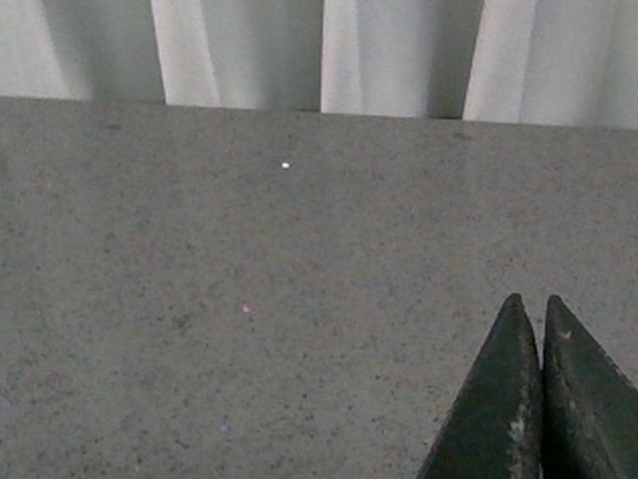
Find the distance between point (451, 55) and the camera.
roughly 636 millimetres

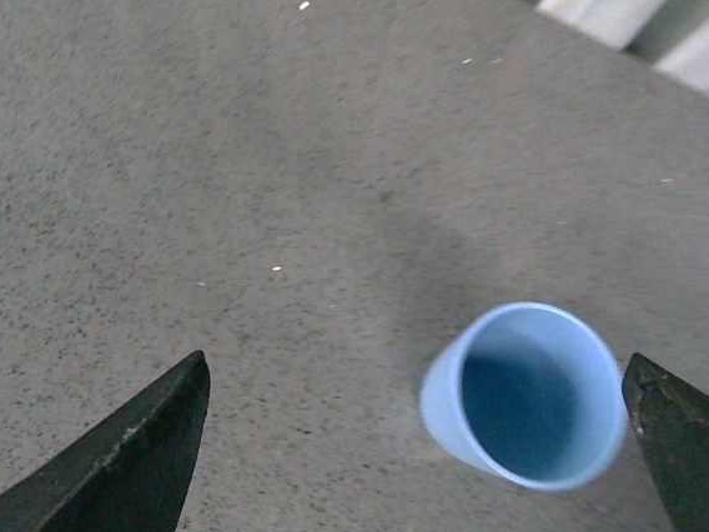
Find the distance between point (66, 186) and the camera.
roughly 316 millimetres

